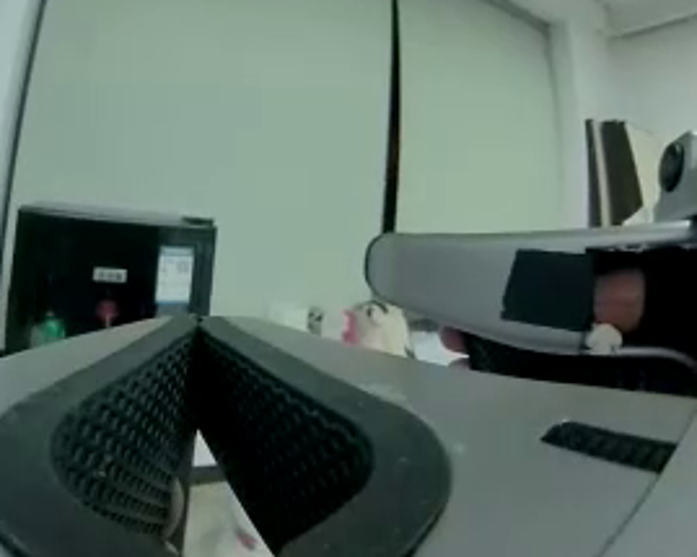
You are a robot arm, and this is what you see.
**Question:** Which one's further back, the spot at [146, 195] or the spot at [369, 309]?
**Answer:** The spot at [369, 309].

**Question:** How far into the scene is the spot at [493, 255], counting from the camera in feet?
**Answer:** ~0.4 feet.

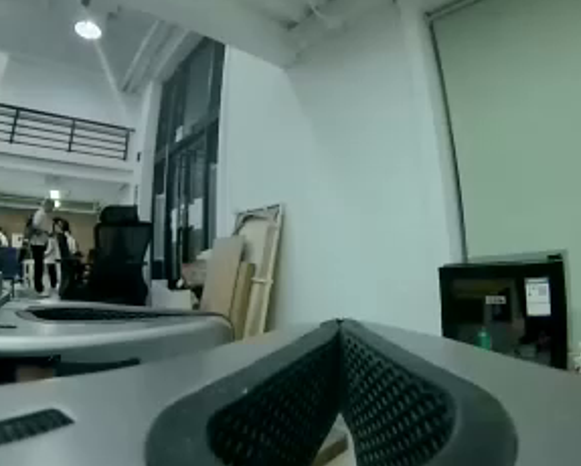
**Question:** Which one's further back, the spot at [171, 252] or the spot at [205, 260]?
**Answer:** The spot at [171, 252].

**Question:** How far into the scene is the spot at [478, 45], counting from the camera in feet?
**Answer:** ~4.6 feet.

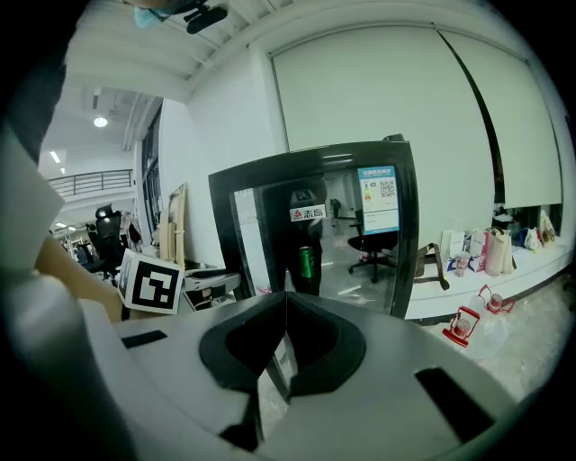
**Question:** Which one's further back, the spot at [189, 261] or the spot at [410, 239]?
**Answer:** The spot at [189, 261].

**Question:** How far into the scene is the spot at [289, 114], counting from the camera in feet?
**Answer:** ~3.1 feet.

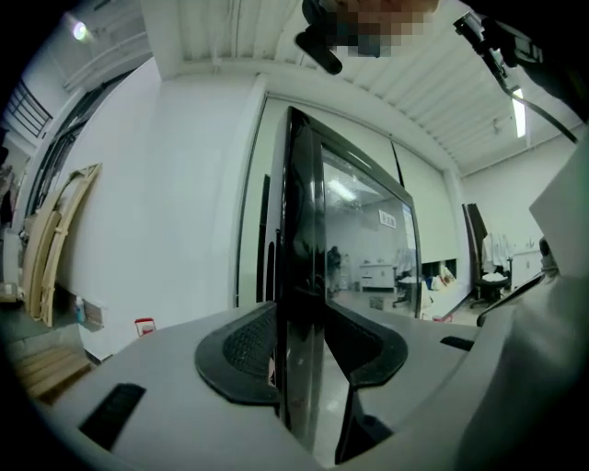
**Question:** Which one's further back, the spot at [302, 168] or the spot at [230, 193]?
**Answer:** The spot at [230, 193].

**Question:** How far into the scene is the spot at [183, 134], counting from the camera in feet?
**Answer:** ~2.3 feet.

